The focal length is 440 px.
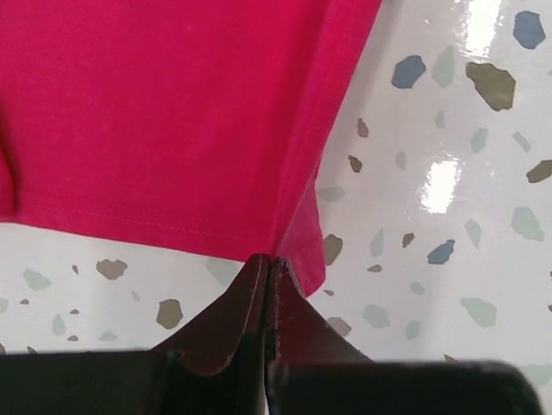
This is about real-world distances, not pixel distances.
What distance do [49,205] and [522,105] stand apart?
0.230 metres

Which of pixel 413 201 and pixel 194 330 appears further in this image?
pixel 413 201

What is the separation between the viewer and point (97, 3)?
7.58 inches

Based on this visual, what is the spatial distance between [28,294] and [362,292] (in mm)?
183

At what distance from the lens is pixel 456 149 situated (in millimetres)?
192

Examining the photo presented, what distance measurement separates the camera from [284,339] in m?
0.081

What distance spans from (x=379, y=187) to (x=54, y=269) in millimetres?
177

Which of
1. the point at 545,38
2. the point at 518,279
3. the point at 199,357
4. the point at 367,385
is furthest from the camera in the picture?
the point at 518,279

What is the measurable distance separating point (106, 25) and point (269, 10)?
0.241 feet

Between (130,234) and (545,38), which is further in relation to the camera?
(130,234)

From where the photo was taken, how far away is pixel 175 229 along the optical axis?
0.222 m

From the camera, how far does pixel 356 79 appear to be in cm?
18.9

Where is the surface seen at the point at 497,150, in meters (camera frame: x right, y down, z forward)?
(0.099, -0.025, 0.190)

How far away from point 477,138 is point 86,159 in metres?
0.185

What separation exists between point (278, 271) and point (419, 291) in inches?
4.60

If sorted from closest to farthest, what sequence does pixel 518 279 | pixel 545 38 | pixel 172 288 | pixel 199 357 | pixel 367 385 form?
pixel 367 385 → pixel 199 357 → pixel 545 38 → pixel 518 279 → pixel 172 288

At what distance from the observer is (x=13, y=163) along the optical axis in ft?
0.723

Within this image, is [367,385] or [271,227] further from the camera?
[271,227]

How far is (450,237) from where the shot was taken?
0.205 m

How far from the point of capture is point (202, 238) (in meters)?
0.221

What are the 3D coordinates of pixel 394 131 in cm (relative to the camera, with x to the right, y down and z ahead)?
(5.4, -3.4, 19.4)

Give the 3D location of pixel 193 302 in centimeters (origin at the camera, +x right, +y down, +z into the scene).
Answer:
(-4.4, 5.0, 23.5)

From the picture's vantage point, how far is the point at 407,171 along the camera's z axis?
0.651ft
